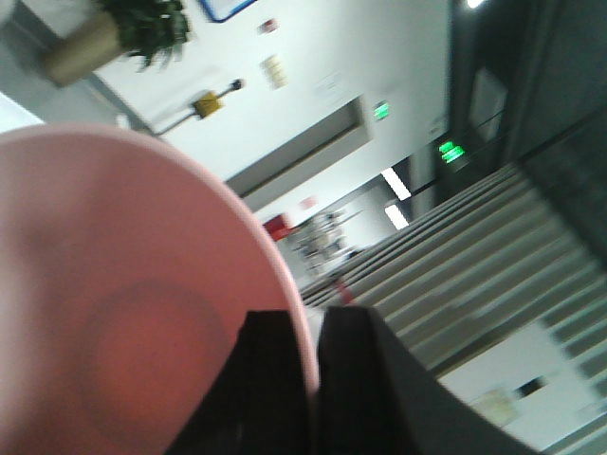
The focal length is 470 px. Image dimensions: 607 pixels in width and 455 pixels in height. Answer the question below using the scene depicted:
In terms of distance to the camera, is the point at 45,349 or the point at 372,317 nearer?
the point at 372,317

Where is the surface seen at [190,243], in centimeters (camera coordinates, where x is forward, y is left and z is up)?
(14.8, 3.5, -0.8)

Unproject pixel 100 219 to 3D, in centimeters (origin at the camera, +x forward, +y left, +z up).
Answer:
(14.3, 6.1, -0.1)

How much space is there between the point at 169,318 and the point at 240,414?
84mm

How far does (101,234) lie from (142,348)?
4.1 centimetres

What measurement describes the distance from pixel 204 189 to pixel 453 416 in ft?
0.296

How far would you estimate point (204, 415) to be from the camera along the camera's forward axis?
0.263 feet

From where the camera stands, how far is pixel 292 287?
0.399 ft

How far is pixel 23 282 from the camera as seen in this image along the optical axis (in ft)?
0.476

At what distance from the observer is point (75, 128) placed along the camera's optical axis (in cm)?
11.6

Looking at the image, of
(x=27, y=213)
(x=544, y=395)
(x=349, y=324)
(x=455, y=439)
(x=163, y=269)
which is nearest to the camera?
(x=455, y=439)

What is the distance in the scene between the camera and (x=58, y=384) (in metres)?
0.151

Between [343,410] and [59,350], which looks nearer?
[343,410]

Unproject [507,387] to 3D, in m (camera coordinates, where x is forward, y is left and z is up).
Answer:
(2.813, -1.236, -1.020)

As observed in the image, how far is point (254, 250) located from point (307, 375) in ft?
0.180

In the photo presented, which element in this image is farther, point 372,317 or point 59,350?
point 59,350

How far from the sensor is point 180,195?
139 mm

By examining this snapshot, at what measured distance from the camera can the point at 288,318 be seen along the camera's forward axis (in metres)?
0.111

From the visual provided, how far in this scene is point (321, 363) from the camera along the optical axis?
0.099 m

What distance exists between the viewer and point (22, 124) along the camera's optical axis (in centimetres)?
60.2

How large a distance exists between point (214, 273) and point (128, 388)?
0.158ft

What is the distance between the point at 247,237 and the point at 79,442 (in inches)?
3.31

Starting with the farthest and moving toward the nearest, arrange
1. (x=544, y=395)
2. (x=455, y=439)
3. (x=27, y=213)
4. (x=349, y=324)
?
(x=544, y=395) → (x=27, y=213) → (x=349, y=324) → (x=455, y=439)
